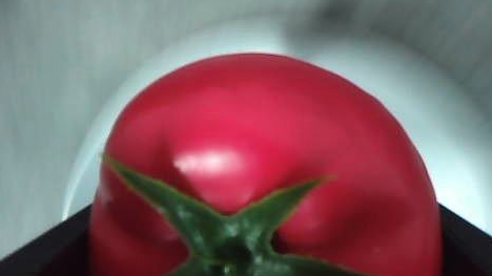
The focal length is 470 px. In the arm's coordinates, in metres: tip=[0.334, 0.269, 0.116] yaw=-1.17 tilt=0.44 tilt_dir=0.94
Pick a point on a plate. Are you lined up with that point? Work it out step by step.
Plate: pixel (486, 147)
Going straight down, the gripper lands at: (265, 207)
Offset right in the picture ≈ 0.069 m
Offset up in the picture ≈ 0.010 m
Picture right, in the arm's axes = (cos(yaw), sin(yaw)) = (cos(-1.17), sin(-1.17)) = (0.390, -0.921)
Picture up, in the arm's axes = (-sin(yaw), cos(yaw)) = (0.921, 0.390)
Move = offset right * picture right + offset up * picture up = 0.069 * (0.390, -0.921) + 0.010 * (0.921, 0.390) = (0.036, -0.060) m
Goal = tip + move = (0.334, 0.269) + (0.036, -0.060) = (0.370, 0.209) m
Distance to move = sqrt(0.036^2 + (-0.060)^2) = 0.070 m
Lined up (within 0.02 m)? 0.070 >= 0.02, so no
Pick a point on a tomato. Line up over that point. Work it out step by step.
Tomato: pixel (264, 190)
Going straight down, the gripper lands at: (265, 207)
Offset right in the picture ≈ 0.010 m
Offset up in the picture ≈ 0.014 m
Picture right, in the arm's axes = (cos(yaw), sin(yaw)) = (cos(-1.17), sin(-1.17)) = (0.390, -0.921)
Picture up, in the arm's axes = (-sin(yaw), cos(yaw)) = (0.921, 0.390)
Move = offset right * picture right + offset up * picture up = 0.010 * (0.390, -0.921) + 0.014 * (0.921, 0.390) = (0.017, -0.004) m
Goal = tip + move = (0.334, 0.269) + (0.017, -0.004) = (0.351, 0.265) m
Distance to move = sqrt(0.017^2 + (-0.004)^2) = 0.017 m
Lined up before the move (within 0.02 m)? 0.017 < 0.02, so yes
